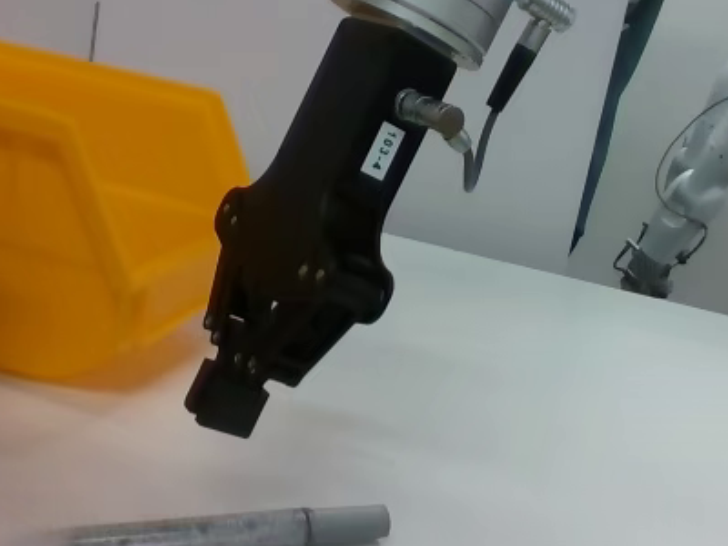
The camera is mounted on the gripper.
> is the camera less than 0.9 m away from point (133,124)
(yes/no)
Yes.
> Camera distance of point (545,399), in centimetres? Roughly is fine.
~57 cm.
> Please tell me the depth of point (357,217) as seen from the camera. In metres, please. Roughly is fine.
~0.37 m.
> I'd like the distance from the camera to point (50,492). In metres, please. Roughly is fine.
~0.40 m.
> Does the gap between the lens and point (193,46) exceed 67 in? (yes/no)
No.
